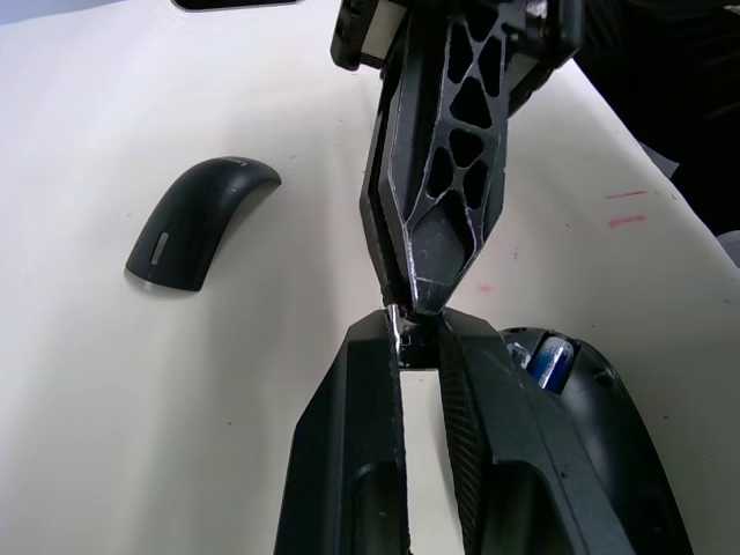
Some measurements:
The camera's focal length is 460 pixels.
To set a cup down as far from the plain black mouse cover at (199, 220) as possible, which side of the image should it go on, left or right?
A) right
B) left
A
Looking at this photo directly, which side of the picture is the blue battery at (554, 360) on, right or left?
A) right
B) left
A
